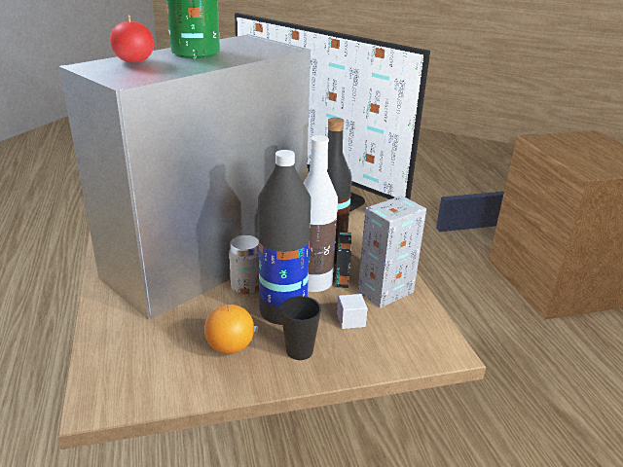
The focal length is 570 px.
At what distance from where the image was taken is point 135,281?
1.00 metres

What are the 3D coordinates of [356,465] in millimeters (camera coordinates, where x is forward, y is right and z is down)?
(1831, 145, 743)

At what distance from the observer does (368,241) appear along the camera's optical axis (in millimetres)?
1042

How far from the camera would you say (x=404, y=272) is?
42.19 inches

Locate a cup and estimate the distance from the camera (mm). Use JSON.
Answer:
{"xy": [300, 330], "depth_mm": 903}

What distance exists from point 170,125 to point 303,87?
298 millimetres

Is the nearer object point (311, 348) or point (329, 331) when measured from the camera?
point (311, 348)

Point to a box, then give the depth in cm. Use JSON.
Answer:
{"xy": [390, 250], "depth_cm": 101.5}

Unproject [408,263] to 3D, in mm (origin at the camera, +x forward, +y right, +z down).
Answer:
(1066, 180, 55)

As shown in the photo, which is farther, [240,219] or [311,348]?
[240,219]

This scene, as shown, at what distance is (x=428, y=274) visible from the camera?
9.128 feet

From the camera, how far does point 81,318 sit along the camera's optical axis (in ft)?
3.33

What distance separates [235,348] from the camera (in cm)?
92.2

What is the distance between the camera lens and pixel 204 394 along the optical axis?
2.863ft

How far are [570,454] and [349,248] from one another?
4.352ft

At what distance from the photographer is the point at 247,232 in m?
1.12

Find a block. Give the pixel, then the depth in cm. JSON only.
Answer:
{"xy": [351, 311], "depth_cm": 100.0}

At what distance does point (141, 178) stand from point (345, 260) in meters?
0.41

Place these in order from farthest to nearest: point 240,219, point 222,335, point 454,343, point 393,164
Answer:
point 393,164 > point 240,219 > point 454,343 > point 222,335

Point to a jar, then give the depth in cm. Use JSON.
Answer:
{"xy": [244, 264], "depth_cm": 105.3}

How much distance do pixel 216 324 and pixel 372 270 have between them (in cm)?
31.1
